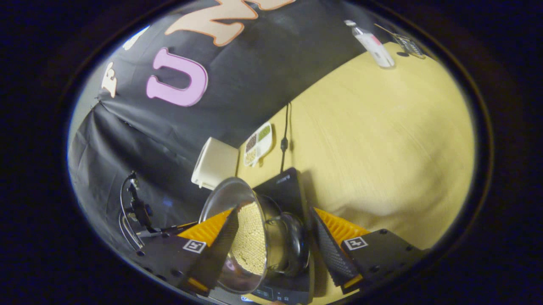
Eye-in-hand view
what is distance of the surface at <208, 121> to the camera around 58.1 cm
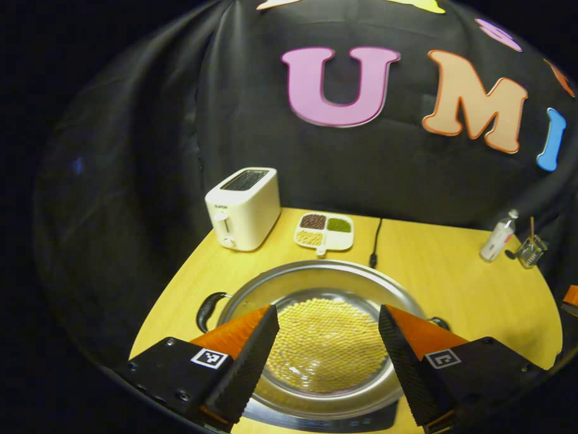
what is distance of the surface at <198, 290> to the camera around 40.4 cm
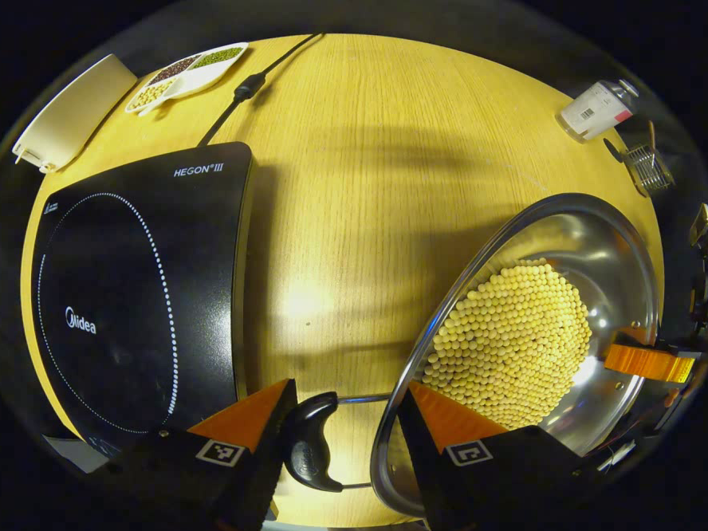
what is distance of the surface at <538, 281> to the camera around 16.3 cm
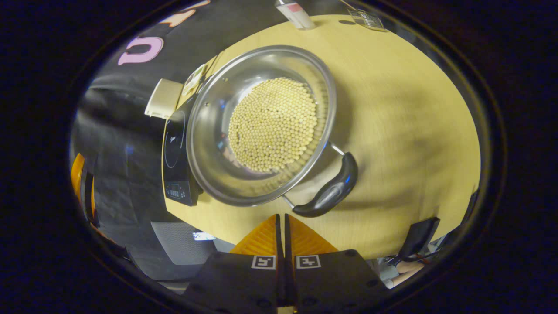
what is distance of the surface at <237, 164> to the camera around 25.8 cm
